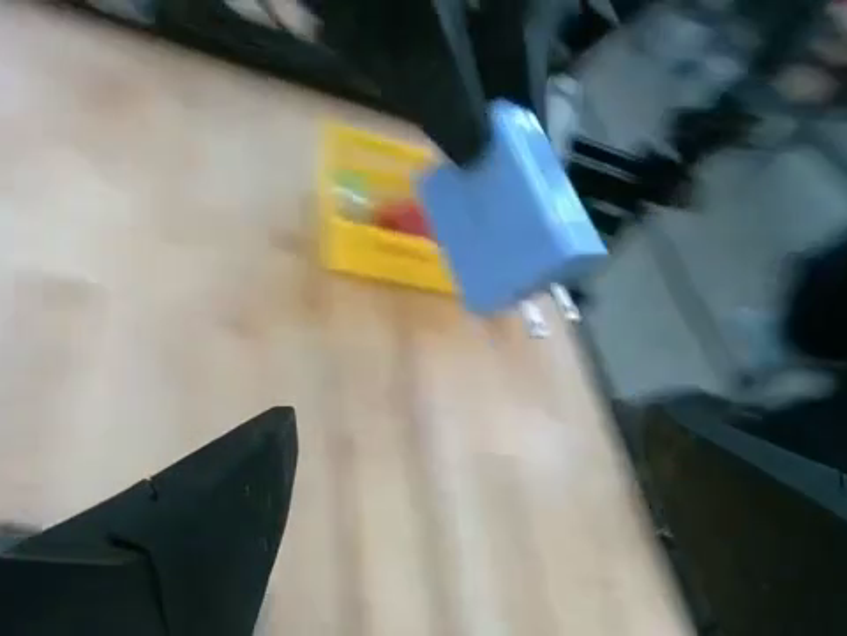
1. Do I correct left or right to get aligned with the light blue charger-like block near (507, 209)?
Right.
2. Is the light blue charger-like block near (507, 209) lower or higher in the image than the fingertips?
Higher.
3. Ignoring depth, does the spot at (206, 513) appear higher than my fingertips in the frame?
No.
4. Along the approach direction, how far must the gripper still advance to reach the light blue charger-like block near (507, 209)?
83 mm.
